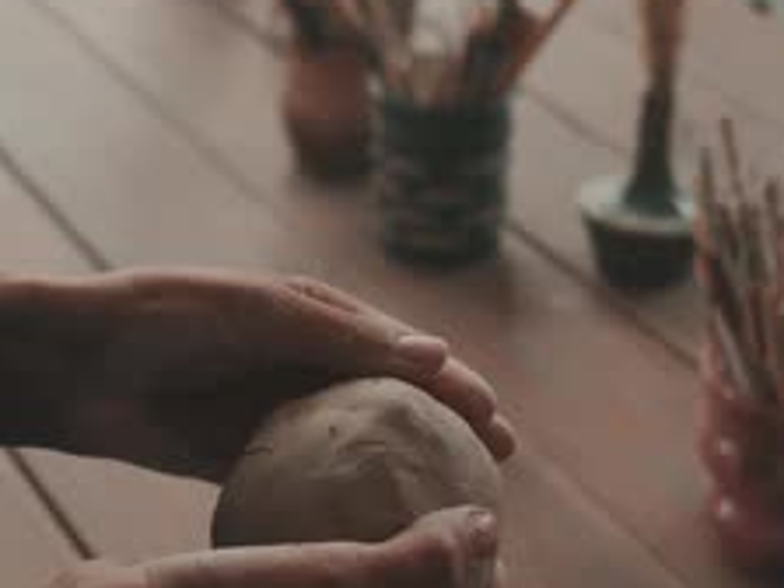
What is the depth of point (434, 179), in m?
1.438
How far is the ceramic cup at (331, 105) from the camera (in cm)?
156.3
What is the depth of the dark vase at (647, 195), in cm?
143.9
